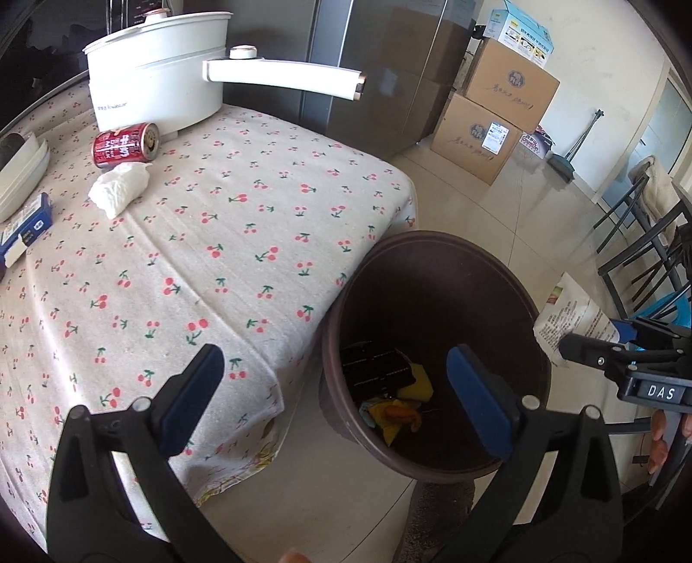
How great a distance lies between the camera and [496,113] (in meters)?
0.766

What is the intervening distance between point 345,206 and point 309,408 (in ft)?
1.143

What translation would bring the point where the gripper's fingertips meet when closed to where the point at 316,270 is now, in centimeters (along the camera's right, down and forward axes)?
(-1.3, -3.7, 6.0)

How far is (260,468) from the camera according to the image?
0.247m

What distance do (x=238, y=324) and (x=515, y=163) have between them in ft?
5.907

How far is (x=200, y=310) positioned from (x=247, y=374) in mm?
52

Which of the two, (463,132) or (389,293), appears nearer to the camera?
(389,293)

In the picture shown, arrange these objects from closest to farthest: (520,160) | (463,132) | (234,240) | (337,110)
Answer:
1. (234,240)
2. (337,110)
3. (463,132)
4. (520,160)

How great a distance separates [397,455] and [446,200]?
32.84 inches

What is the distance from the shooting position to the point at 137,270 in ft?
0.537

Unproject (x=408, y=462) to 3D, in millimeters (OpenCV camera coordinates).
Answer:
(53, 135, 150)

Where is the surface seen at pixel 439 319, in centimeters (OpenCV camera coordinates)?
(15.8, 7.1, 37.6)

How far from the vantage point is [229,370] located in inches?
5.36

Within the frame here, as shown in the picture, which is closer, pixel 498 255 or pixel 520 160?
pixel 498 255

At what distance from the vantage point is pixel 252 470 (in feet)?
0.792

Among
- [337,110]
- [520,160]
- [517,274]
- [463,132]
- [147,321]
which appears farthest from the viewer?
[520,160]

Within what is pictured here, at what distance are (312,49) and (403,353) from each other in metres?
0.595

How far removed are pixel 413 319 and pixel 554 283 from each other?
752mm

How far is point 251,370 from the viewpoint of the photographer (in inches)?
5.59

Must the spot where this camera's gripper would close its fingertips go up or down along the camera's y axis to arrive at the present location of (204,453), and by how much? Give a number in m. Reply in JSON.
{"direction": "down", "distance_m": 0.068}

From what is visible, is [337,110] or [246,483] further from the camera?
[337,110]

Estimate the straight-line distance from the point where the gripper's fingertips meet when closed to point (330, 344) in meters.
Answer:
0.064

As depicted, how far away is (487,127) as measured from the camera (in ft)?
2.686

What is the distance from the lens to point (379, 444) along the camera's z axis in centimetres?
15.5

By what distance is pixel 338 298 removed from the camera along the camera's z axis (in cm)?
20.7

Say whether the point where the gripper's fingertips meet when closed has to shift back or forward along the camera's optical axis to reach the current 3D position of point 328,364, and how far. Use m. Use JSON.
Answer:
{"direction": "forward", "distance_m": 0.055}

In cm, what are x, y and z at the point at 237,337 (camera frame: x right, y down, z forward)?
(-5.8, 3.9, 14.9)
